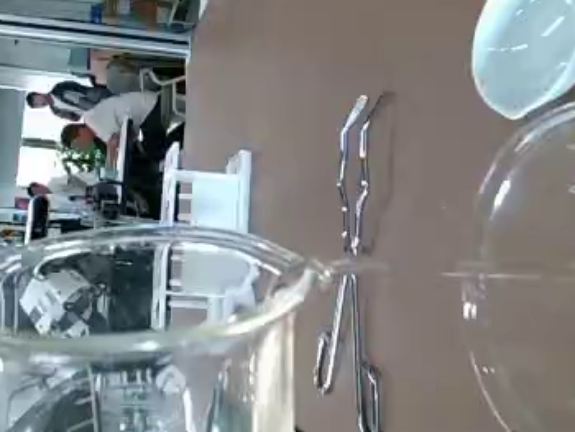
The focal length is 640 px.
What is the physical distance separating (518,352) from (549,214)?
0.212 ft

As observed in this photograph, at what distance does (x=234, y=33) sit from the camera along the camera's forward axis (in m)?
0.925

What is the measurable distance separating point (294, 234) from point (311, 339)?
10.5 cm

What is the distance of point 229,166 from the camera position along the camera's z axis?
0.853 metres

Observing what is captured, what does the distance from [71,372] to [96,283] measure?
0.045 m

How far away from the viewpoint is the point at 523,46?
28.3 centimetres

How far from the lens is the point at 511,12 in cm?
28.8

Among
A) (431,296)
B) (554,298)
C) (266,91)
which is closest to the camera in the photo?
(554,298)

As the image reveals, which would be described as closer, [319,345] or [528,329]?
[528,329]

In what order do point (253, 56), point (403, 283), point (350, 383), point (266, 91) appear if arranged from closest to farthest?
point (403, 283), point (350, 383), point (266, 91), point (253, 56)

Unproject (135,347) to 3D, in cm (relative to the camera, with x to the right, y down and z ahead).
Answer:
(-2.2, 1.9, 9.2)

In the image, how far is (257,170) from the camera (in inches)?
29.53

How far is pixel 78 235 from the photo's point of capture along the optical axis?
135mm

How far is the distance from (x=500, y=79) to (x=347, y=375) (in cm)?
25.9

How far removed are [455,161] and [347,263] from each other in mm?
147

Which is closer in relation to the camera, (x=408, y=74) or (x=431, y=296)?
(x=431, y=296)

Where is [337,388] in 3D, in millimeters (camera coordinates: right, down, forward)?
(35, 127, 491)

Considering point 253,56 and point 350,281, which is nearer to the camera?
point 350,281

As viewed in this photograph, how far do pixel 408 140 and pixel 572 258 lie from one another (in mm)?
156

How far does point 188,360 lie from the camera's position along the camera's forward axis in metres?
0.095

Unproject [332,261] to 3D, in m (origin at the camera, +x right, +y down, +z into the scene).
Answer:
(0.034, 0.036, 0.514)

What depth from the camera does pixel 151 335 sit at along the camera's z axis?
3.70 inches

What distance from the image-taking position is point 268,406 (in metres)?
0.105
